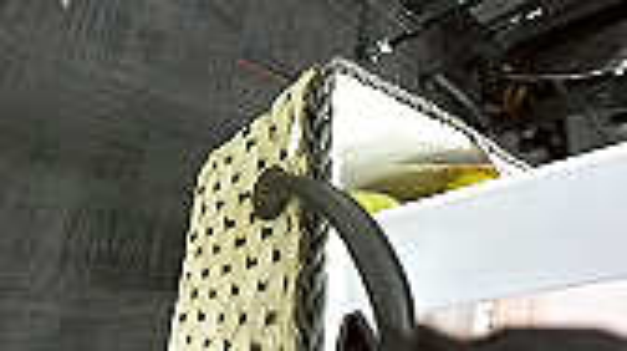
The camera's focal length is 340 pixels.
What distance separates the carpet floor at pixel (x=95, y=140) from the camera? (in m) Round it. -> 0.65 meters
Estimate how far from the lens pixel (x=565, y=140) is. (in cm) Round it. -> 101 centimeters
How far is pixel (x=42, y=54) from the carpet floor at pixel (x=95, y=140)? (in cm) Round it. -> 17 centimeters
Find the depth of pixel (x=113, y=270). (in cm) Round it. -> 65 centimeters
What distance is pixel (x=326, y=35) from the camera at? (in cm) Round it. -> 105 centimeters
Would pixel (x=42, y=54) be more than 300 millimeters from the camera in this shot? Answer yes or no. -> yes
